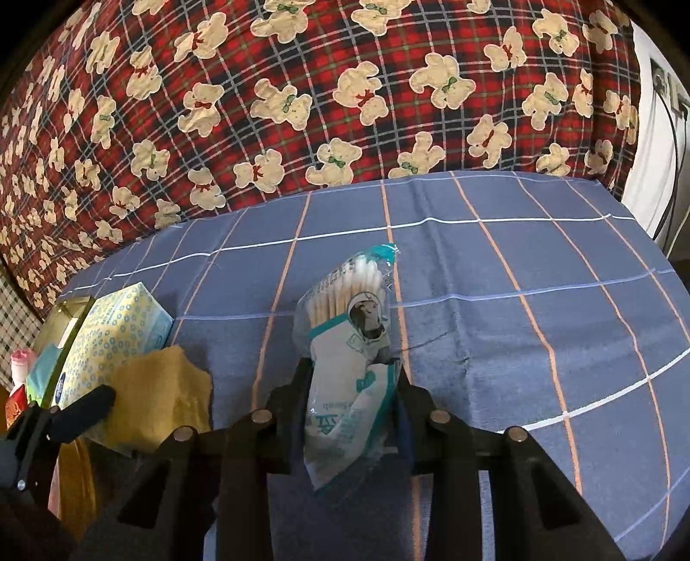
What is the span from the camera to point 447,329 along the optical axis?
15.0 centimetres

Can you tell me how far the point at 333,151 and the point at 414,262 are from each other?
0.19m

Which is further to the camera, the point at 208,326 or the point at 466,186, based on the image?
the point at 466,186

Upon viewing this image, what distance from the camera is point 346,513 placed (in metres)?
0.09

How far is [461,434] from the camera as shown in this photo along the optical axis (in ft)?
0.22

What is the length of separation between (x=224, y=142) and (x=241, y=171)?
48 mm

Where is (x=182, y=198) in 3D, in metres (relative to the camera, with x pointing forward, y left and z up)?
(0.312, 0.242, 0.144)

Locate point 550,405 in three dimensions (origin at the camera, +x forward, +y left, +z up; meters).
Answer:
(0.103, -0.109, -0.058)

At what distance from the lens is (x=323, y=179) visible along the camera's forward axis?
31.4 cm

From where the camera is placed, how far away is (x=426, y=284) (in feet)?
0.58

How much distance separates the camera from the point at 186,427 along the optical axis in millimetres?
66

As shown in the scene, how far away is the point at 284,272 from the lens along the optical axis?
217 millimetres

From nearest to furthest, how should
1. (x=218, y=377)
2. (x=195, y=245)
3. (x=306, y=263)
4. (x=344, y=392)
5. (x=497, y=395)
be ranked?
(x=344, y=392)
(x=497, y=395)
(x=218, y=377)
(x=306, y=263)
(x=195, y=245)

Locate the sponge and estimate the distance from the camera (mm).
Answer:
(160, 401), 103 mm

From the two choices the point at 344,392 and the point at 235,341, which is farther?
the point at 235,341

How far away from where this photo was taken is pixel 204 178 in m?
0.29

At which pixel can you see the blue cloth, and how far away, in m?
(539, 345), 0.127 m

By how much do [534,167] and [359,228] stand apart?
272mm

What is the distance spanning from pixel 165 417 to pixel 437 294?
0.18 metres
